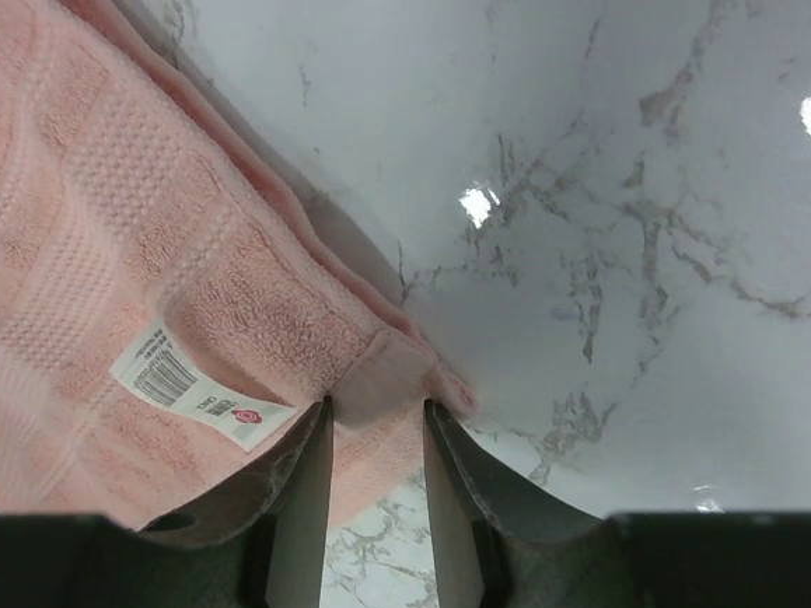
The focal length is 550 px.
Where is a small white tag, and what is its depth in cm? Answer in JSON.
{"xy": [154, 370], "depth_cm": 17.2}
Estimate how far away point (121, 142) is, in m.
0.144
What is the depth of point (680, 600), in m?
0.031
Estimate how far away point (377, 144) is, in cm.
12.4
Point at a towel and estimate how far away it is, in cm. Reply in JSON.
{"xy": [108, 209], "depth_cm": 15.5}
